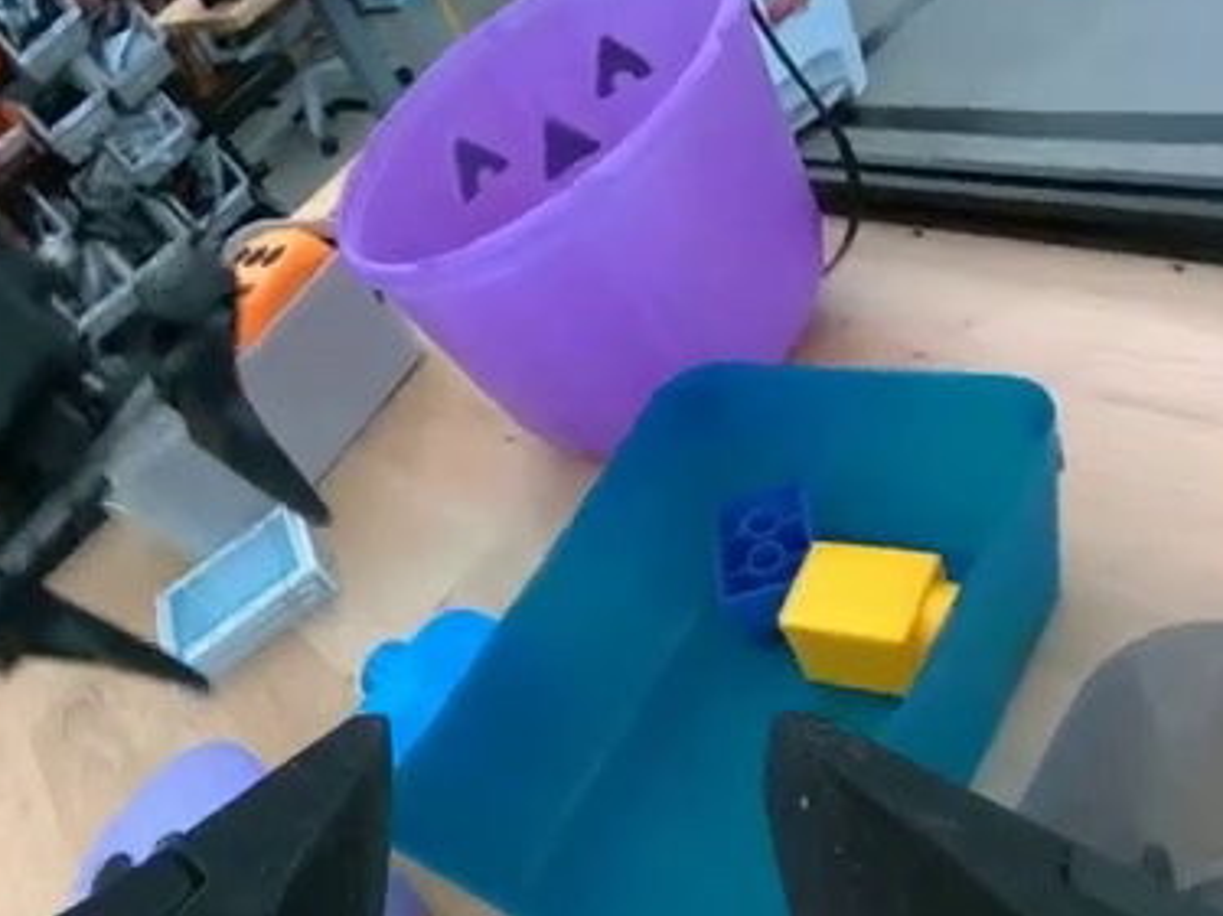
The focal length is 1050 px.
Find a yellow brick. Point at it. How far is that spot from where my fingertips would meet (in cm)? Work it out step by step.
Where the fingertips would meet: pixel (577, 752), depth: about 10.9 cm
Yellow brick: pixel (856, 594), depth: about 30.1 cm
Forward = object depth - fingertip depth = 30.1 - 10.9 = 19.2 cm
Right of the fingertips: about 9.9 cm
Down from the fingertips: about -1.2 cm
Total distance = sqrt(forward^2 + right^2 + down^2) = sqrt(19.2^2 + 9.9^2 + (-1.2)^2) = 21.6 cm
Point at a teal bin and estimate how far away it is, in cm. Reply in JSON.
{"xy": [582, 810], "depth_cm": 33.9}
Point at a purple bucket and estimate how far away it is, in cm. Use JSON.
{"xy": [575, 210], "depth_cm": 32.7}
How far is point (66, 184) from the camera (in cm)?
211.3
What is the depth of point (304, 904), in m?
0.071
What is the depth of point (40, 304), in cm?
31.9
